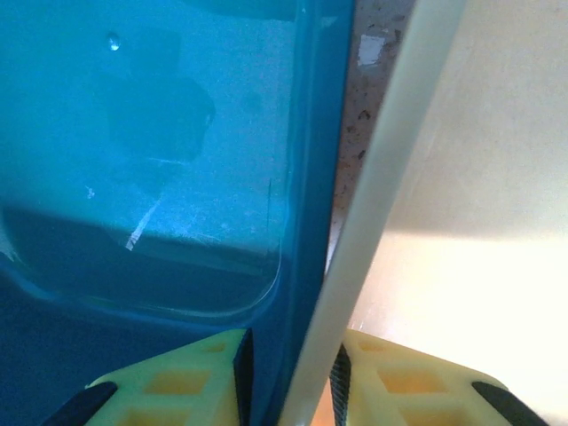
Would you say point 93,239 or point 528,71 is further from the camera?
point 93,239

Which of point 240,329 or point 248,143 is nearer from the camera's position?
point 240,329

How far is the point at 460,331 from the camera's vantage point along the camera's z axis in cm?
12.3

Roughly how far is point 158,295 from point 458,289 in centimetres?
11.6

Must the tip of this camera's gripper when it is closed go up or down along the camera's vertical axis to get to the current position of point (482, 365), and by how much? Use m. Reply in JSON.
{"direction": "down", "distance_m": 0.020}

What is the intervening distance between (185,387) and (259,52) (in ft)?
0.316

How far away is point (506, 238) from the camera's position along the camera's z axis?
11.0 cm

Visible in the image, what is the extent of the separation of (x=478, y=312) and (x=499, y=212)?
37 millimetres

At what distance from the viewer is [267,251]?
12.9 centimetres

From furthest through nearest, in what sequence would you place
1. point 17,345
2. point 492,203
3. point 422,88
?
point 17,345, point 492,203, point 422,88

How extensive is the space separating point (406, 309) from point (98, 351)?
0.384 feet

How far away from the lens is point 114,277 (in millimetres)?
147

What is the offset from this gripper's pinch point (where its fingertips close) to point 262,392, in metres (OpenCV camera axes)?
(-0.008, 0.014, 0.002)

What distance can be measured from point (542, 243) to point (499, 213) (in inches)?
0.68

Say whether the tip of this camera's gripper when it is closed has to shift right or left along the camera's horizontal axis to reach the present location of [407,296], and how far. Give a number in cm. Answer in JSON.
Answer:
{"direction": "right", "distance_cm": 4.2}

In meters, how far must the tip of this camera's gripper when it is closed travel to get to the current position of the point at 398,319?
0.052

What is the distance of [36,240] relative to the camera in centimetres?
14.8

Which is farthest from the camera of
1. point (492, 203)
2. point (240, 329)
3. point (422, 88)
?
point (492, 203)

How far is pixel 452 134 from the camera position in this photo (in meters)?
0.103

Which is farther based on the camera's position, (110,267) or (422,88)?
(110,267)

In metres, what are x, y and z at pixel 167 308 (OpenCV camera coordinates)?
(-0.050, 0.039, 0.146)

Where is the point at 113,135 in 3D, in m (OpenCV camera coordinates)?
(-0.063, -0.030, 0.127)

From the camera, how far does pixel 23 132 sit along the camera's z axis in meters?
0.133

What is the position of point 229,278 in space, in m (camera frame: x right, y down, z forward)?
(-0.022, 0.024, 0.136)

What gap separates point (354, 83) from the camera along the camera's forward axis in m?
0.107

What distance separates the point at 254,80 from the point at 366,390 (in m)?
0.095

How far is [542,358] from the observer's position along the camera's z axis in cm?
12.1
